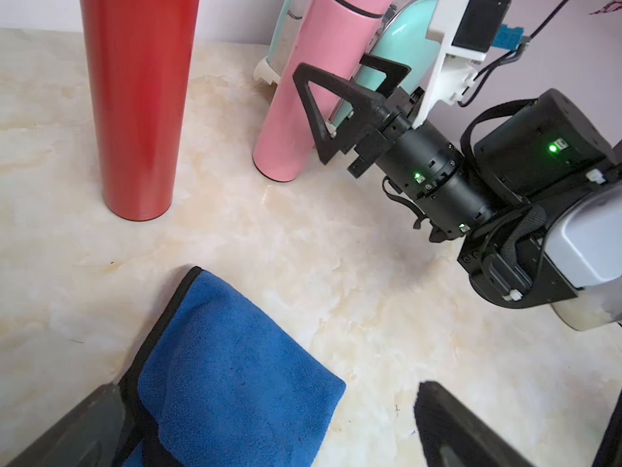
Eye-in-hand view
> Check whether the distance from the camera to the point at (599,411) is below 0.3 metres.
A) Yes
B) No
B
> At what distance from the camera does the point at (57,463) appear?
A) 0.06 metres
B) 0.13 metres
C) 0.27 metres
A
> The point at (573,345): how much farther than the point at (131,326)?
A) 0.24 metres
B) 0.75 metres
C) 1.31 metres
D) 0.43 metres
A
> Please give distance of the point at (131,326) from the point at (573,345).
A) 0.84 metres
B) 0.55 metres
C) 1.29 metres
B
